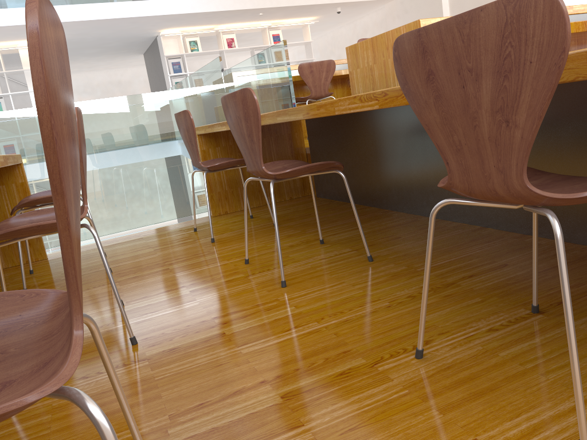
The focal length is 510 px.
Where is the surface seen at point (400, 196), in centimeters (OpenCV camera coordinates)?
(56, -12, 264)

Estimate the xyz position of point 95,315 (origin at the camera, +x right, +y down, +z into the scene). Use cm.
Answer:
(-70, 34, 180)

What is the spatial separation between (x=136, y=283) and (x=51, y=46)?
185 cm

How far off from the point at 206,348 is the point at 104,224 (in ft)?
6.71

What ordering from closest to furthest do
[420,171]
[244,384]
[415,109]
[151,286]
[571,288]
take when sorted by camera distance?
[415,109] < [244,384] < [571,288] < [151,286] < [420,171]

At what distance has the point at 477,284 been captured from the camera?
1.53 m

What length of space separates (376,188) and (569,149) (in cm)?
123

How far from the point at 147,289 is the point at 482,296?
1.25 meters

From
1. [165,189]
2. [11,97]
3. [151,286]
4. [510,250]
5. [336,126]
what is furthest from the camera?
[11,97]

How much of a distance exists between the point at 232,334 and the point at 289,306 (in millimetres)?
221

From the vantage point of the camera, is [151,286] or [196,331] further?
[151,286]

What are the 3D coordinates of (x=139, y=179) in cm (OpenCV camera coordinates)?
(-98, -26, 324)

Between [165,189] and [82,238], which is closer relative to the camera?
[82,238]

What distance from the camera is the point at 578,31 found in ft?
7.68

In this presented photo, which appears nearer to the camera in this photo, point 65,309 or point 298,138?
point 65,309

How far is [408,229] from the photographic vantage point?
7.53 ft

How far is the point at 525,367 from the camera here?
1.04 m

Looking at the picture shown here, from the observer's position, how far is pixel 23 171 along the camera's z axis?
2.81 m

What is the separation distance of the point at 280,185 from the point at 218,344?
2296 mm

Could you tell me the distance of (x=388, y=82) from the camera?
9.55 feet

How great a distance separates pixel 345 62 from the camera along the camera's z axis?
5595mm

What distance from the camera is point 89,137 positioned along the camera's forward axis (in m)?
3.08

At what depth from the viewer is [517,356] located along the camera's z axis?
1.09 m
